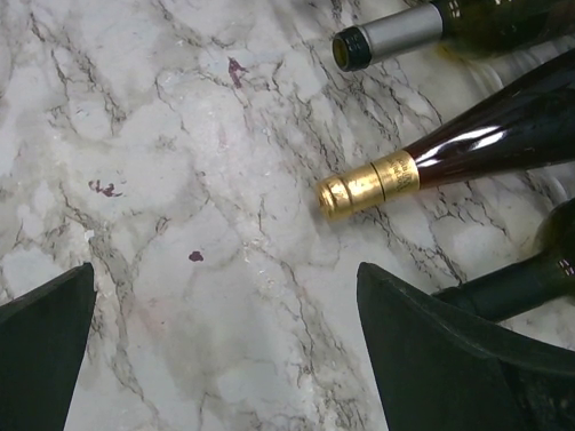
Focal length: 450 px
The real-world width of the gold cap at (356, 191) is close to 27 mm.
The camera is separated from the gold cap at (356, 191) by 287 mm.
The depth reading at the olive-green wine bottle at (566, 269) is 253 mm.
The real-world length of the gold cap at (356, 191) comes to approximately 65 mm.
